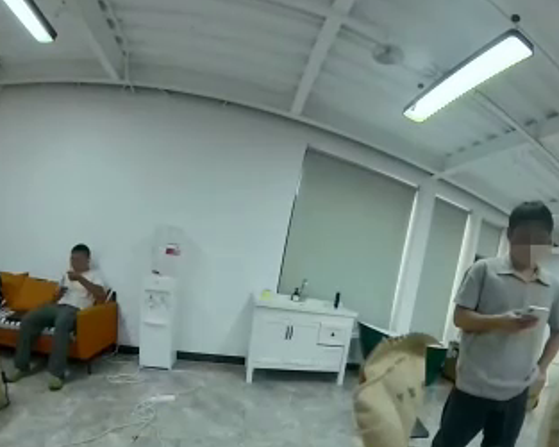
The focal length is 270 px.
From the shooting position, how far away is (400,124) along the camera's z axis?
2845 mm

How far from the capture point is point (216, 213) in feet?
9.81

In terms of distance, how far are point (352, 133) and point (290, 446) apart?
3.02m

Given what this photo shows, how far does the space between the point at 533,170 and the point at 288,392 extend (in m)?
3.65

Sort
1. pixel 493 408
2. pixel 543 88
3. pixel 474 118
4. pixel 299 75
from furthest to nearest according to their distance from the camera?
pixel 299 75 → pixel 474 118 → pixel 543 88 → pixel 493 408

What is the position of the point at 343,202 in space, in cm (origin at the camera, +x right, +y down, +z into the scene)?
(73.3, -26.0, 324.0)

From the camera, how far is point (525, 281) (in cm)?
73.0

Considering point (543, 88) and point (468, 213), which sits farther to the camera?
point (468, 213)

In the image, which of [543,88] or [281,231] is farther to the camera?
[281,231]

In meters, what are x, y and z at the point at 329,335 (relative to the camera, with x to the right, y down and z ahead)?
(0.435, 1.054, 2.429)

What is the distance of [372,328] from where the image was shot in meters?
2.55

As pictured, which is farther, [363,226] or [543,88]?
[363,226]

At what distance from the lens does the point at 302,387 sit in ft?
7.42

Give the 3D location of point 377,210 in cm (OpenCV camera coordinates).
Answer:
(117.7, -20.8, 328.3)

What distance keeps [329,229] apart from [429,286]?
157.2 cm

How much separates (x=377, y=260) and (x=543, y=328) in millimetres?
2531

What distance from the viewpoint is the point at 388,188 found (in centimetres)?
334.5

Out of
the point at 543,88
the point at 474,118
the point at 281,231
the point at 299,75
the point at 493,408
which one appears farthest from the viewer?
the point at 281,231

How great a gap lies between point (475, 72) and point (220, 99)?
2.37 metres

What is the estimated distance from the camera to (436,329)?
3.08 m

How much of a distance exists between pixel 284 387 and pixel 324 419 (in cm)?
61.3

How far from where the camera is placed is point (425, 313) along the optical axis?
3.10 m

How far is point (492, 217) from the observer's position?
3.38m
